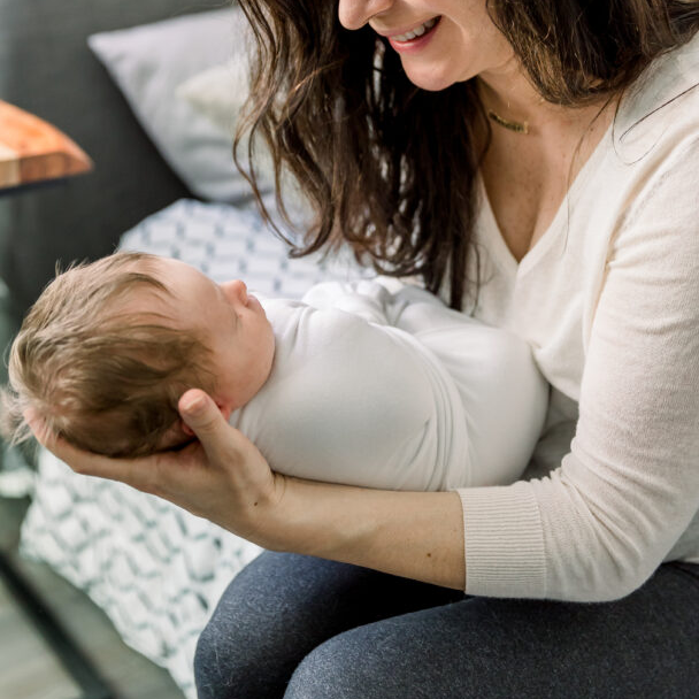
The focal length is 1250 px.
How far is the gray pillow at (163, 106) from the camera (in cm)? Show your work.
Edge pixels: (224, 8), (226, 203)
Real size ≈ 30.4 cm
Size in the image = √((226 − 224)² + (203 − 8)²) = 195 px
Depth = focal length × real size ÷ size in the image = 1250 × 30.4 ÷ 195 = 194.9 cm
